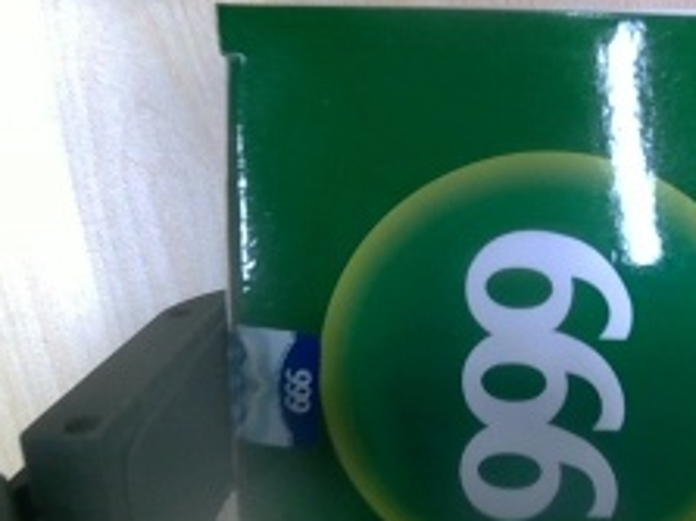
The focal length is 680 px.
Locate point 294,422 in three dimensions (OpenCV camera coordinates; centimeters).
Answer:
(-0.6, 1.9, 8.2)

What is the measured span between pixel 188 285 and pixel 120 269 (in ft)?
0.056

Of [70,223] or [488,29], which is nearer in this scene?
[488,29]

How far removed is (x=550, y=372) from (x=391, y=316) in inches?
0.75

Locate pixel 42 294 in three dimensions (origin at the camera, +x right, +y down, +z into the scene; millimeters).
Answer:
(-73, 9, 180)

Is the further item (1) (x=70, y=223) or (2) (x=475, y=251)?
(1) (x=70, y=223)

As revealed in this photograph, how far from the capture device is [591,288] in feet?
0.232

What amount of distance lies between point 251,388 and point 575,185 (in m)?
0.044

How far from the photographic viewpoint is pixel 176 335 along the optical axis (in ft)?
0.283

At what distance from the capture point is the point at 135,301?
0.574 ft

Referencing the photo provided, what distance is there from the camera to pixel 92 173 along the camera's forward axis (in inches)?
6.76

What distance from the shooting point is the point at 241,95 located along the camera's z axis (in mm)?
76

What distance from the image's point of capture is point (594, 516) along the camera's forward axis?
75 millimetres

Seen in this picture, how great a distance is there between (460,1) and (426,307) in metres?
0.096

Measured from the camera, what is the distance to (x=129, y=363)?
0.081m

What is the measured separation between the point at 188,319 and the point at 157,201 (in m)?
0.084

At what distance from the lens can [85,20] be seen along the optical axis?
0.166 meters

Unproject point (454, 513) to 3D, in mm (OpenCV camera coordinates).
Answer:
(13, 30, 79)

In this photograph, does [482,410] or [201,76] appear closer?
[482,410]

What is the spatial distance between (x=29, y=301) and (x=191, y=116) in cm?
6.3

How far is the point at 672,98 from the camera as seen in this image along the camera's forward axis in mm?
66
